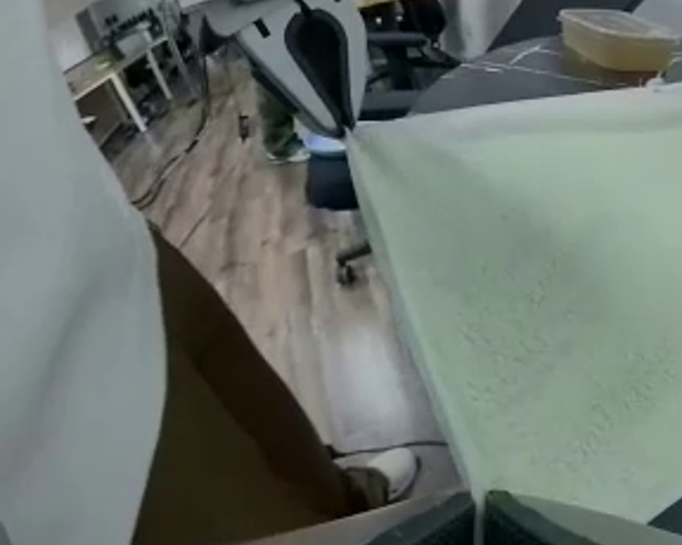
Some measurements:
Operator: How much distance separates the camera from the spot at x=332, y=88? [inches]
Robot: Its depth is about 11.1 inches.
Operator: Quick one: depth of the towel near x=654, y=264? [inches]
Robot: The towel near x=654, y=264 sits about 5.0 inches away.
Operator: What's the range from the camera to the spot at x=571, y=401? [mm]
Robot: It's about 108 millimeters away.
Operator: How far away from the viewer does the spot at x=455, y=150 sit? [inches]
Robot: I'd say 9.6 inches.
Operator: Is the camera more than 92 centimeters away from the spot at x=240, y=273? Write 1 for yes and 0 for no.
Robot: 1
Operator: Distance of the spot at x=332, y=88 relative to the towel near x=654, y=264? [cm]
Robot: Straight line: 26.1 centimeters.
